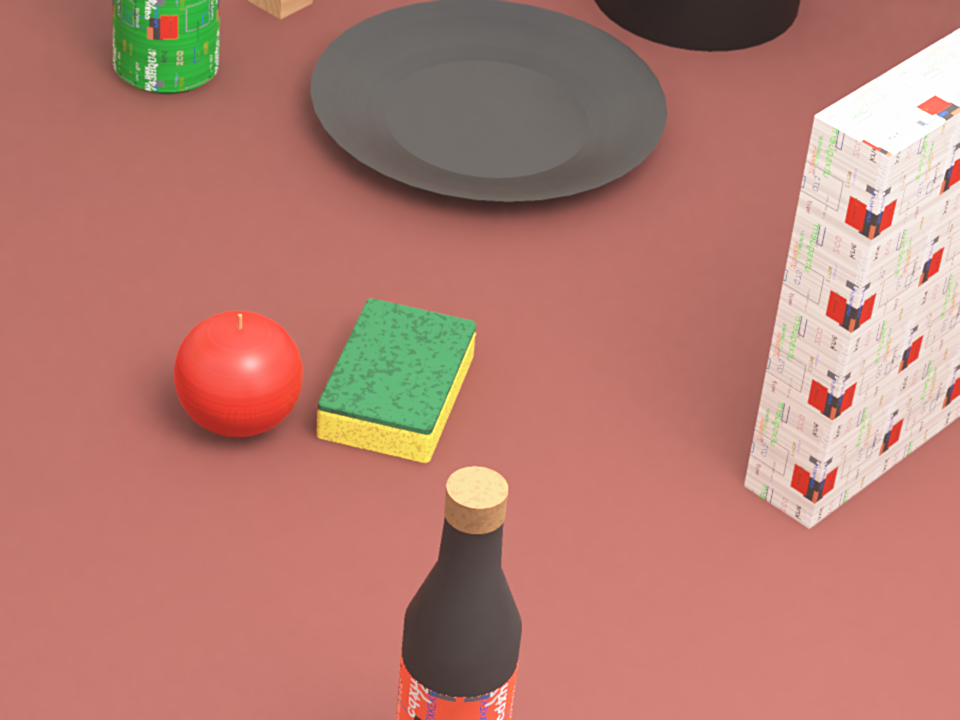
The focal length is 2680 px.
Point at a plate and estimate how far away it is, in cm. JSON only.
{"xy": [488, 100], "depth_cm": 195.9}
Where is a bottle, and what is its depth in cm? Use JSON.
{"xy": [463, 614], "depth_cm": 132.4}
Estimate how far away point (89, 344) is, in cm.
171.7
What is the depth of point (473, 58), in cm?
199.9
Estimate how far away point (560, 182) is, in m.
1.87
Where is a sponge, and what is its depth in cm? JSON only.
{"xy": [396, 380], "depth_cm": 166.7}
